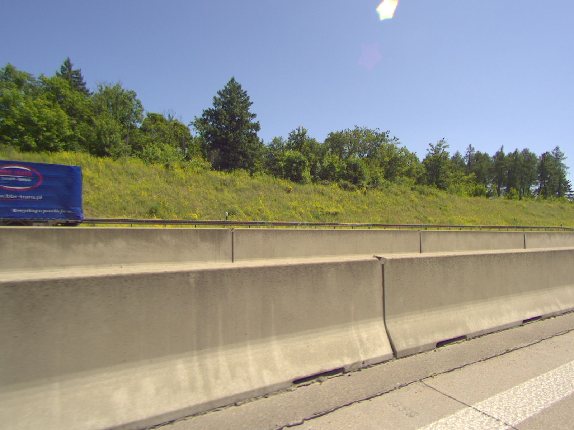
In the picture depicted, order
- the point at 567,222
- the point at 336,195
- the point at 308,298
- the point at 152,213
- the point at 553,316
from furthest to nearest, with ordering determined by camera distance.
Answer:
the point at 567,222 → the point at 336,195 → the point at 152,213 → the point at 553,316 → the point at 308,298

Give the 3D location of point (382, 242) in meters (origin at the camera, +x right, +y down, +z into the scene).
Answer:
(2.61, 0.72, 9.72)

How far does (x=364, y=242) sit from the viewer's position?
30.7ft

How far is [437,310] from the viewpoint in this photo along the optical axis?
14.3 ft

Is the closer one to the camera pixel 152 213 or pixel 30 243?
pixel 30 243

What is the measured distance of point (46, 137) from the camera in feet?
93.6

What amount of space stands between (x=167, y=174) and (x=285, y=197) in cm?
1184

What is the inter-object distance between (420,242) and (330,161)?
37652mm

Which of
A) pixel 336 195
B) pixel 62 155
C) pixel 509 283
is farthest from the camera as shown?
pixel 336 195

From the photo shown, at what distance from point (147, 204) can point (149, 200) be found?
4.33ft

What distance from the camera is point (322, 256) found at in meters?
8.54

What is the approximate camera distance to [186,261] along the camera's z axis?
22.1 ft

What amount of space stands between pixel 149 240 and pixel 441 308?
486 cm

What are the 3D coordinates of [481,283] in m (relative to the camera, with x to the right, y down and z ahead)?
(2.70, 0.92, 4.97)

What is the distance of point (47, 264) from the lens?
18.0ft

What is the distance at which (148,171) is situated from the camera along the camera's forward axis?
31.0 metres

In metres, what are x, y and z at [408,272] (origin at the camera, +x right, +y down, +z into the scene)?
(1.39, 0.63, 4.10)

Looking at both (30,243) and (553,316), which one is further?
(553,316)

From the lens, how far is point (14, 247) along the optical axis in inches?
207

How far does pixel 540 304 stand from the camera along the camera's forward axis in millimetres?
5770

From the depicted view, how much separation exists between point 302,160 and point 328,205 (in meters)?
7.63

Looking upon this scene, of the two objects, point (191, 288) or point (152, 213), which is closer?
point (191, 288)

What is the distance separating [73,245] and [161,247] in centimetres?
143
